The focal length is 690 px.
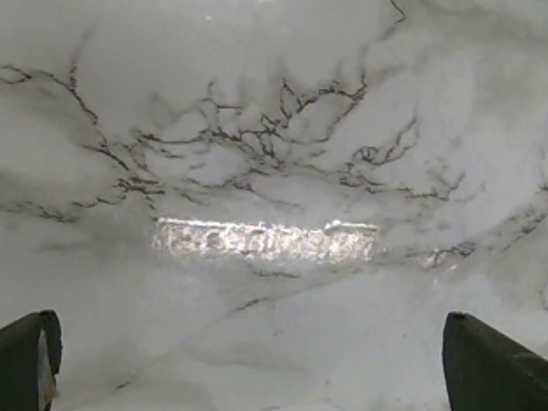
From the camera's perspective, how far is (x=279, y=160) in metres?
0.232

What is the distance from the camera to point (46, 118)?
201 mm

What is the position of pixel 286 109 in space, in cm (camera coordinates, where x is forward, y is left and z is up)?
(22.8, -0.4, 3.1)

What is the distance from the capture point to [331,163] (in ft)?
0.785

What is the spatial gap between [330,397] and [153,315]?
8.3 cm

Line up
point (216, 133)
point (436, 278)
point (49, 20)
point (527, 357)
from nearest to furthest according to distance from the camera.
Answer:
point (527, 357)
point (49, 20)
point (216, 133)
point (436, 278)

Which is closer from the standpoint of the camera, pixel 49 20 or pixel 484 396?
pixel 484 396

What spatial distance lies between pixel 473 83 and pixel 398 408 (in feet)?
0.440

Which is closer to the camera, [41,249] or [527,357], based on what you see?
[527,357]

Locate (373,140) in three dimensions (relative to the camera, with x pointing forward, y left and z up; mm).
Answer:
(243, -35, 23)

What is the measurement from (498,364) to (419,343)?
0.550ft

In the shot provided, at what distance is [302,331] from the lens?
253 millimetres

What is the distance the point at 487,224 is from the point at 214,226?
0.113 metres

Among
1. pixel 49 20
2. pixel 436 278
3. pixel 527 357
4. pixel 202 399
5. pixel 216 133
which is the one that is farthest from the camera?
pixel 436 278

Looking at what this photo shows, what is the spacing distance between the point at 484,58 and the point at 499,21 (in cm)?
1.4

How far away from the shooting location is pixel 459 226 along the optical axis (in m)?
0.267

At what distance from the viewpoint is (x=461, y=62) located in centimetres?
24.7

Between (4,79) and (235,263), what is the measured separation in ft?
0.306

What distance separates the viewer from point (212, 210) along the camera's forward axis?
0.228m

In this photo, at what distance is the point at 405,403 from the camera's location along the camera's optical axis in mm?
282

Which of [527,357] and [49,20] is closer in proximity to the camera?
[527,357]

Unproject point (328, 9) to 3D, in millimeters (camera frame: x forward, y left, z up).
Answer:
(224, -18, 63)

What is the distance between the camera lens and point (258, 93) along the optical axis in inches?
8.77
